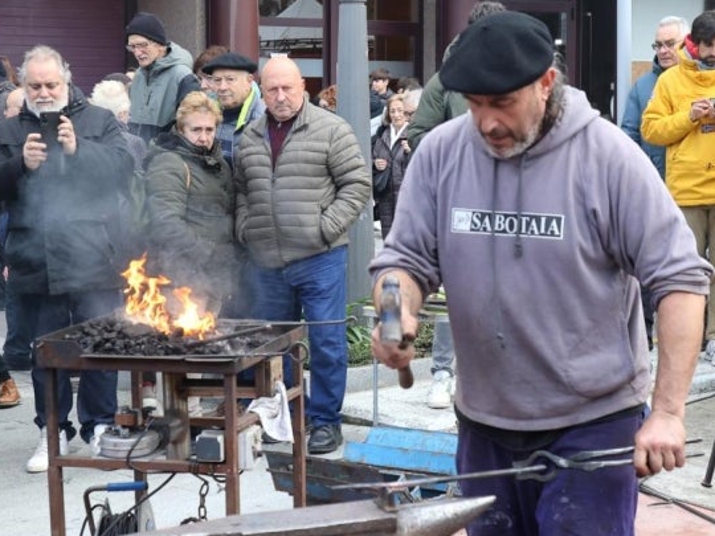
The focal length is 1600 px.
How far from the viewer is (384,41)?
59.0 feet

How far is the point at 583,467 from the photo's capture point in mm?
3809

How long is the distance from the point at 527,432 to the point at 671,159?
6.08 m

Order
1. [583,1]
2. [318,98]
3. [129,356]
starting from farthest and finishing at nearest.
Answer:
[583,1] → [318,98] → [129,356]

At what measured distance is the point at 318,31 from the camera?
1723 centimetres

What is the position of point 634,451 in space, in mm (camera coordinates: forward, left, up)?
(3717, -650, -431)

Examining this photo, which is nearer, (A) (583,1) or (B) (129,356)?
(B) (129,356)

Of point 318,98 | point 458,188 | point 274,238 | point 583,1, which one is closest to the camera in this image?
point 458,188

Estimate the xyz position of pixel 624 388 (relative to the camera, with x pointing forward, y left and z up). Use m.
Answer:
(3.93, -0.66, -0.30)

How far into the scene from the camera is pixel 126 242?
7.74m

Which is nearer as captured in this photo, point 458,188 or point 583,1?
point 458,188

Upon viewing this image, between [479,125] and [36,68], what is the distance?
4009 mm

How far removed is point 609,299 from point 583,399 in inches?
9.9

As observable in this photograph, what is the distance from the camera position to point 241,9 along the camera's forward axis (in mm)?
16052

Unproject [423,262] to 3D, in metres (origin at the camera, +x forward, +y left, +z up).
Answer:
(4.11, -0.17, 0.01)

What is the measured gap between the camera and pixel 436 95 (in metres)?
8.96

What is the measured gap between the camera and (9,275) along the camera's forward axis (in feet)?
25.2

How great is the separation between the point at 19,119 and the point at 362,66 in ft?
9.59

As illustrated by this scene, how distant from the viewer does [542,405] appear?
12.9ft

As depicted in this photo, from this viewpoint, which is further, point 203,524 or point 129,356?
point 129,356

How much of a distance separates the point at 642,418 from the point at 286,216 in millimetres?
4045

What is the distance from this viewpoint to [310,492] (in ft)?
22.2

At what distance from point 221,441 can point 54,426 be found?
594 millimetres
